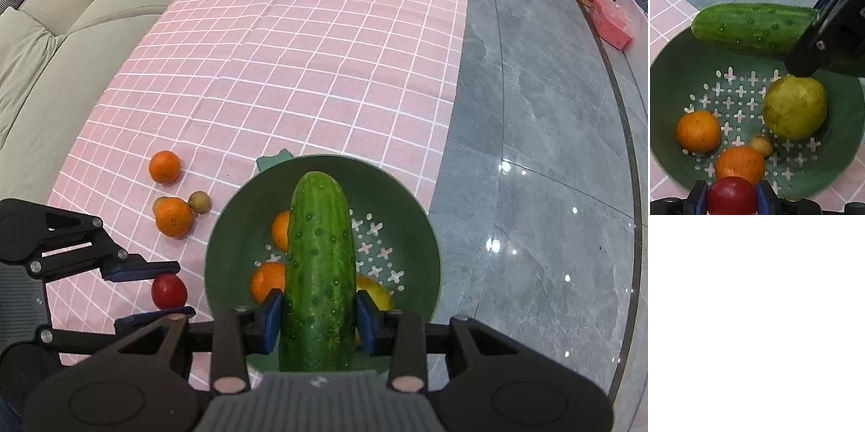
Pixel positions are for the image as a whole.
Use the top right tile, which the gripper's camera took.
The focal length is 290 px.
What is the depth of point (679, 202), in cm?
10.9
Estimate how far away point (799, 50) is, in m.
0.14
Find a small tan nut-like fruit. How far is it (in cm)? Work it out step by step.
Position in the image: (761, 145)
Edge pixels: (752, 137), (772, 152)
Size in the image = sqrt((772 - 752)^2 + (152 - 137)^2) = 25 px
Physical size: about 2.4 cm
Distance from the camera = focal length * physical size / size in the image = 290 * 2.4 / 25 = 27.8 cm
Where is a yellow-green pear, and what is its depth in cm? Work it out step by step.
Position in the image: (794, 107)
Edge pixels: (762, 103), (827, 112)
Size in the image = sqrt((827 - 762)^2 + (112 - 103)^2) = 66 px
Physical size: about 6.1 cm
Distance from the camera = focal length * physical size / size in the image = 290 * 6.1 / 66 = 26.8 cm
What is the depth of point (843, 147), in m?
0.24
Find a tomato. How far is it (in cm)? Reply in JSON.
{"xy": [732, 202], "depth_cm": 13.5}
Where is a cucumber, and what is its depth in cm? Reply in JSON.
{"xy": [753, 30], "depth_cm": 16.7}
